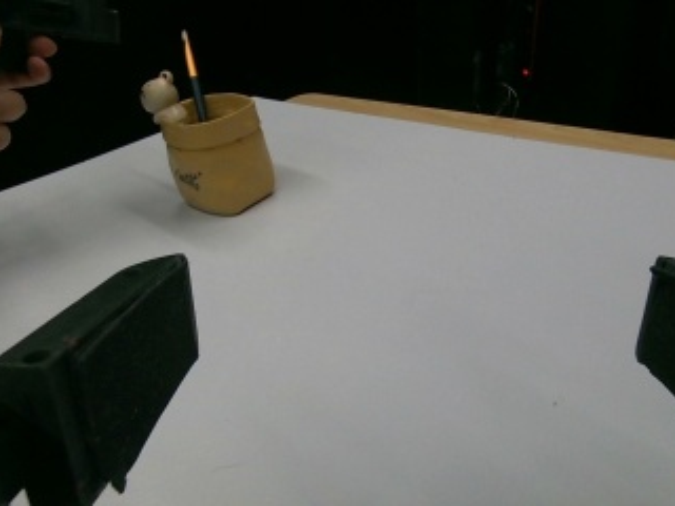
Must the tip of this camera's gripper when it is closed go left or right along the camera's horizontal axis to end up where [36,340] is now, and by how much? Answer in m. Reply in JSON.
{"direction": "left", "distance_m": 0.057}

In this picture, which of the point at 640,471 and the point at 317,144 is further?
the point at 317,144

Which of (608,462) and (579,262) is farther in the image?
(579,262)

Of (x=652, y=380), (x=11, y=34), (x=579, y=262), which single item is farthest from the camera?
(x=11, y=34)

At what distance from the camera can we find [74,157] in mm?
1061

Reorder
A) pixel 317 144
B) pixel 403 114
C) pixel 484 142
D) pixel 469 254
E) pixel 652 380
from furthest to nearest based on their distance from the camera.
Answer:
pixel 403 114
pixel 317 144
pixel 484 142
pixel 469 254
pixel 652 380

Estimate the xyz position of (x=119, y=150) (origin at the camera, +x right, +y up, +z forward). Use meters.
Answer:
(-0.251, 0.119, 0.550)

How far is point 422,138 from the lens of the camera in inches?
17.60

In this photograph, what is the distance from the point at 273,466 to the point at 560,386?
0.12 m

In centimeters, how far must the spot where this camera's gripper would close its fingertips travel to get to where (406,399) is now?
10.4

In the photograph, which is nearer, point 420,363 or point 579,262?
point 420,363

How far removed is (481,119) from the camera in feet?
1.70

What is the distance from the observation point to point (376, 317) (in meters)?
0.24

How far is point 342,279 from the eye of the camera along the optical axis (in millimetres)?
277

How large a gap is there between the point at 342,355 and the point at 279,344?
1.38 inches

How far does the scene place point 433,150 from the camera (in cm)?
41.7

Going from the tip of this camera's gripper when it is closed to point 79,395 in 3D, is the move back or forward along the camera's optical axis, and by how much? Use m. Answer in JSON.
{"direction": "back", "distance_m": 0.052}

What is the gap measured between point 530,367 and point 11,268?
359 mm

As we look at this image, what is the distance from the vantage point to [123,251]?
34.9cm

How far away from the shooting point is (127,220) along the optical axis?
39.3cm

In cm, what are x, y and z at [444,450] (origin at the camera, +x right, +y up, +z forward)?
(4.2, -7.6, 17.5)

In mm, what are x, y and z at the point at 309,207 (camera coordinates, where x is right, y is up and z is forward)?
(-21, 35, 361)

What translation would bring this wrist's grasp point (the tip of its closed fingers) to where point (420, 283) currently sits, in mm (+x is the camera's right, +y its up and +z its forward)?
(30, -11, 149)

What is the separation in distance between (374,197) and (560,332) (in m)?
0.18

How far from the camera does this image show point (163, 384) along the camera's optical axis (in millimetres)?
79

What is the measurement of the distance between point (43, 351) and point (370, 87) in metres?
1.56

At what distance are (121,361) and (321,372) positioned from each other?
6.27 inches
